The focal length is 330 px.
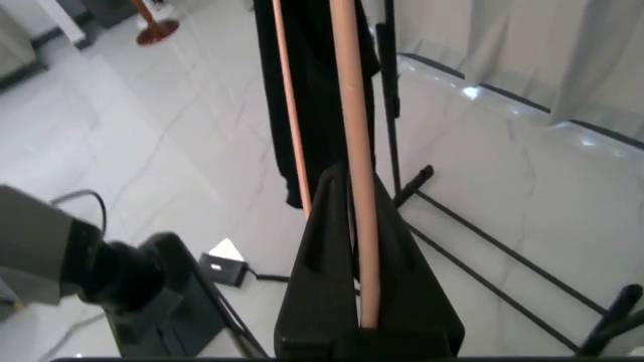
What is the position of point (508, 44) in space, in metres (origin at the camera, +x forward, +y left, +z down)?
(1.376, -0.812, -0.589)

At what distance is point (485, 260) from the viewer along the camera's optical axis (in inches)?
43.38

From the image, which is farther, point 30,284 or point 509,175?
point 509,175

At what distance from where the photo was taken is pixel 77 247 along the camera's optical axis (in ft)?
1.231

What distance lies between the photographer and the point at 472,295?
1.052 m

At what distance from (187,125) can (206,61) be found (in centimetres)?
66.6

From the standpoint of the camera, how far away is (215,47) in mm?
2435

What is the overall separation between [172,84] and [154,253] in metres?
2.088

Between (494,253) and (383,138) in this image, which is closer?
(494,253)

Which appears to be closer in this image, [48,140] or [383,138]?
[383,138]

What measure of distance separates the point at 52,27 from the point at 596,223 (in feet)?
14.530

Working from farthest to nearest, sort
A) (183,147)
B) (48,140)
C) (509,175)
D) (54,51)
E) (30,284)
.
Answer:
(54,51) → (48,140) → (183,147) → (509,175) → (30,284)

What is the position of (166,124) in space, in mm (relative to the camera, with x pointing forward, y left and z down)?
(1991, 943, -356)

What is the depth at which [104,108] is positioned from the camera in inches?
89.96

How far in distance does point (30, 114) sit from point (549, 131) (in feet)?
11.270

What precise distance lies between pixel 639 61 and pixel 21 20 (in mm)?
4437

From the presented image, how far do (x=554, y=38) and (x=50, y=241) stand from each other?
158.5 cm

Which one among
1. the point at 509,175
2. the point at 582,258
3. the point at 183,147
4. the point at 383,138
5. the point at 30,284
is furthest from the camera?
the point at 183,147

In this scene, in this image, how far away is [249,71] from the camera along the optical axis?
213.4 cm

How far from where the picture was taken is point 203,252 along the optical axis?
4.476 feet

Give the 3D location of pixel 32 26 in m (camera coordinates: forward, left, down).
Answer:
(3.060, 2.742, -1.486)

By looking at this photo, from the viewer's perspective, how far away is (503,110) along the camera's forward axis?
146.7cm

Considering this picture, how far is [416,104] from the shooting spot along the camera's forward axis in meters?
1.618
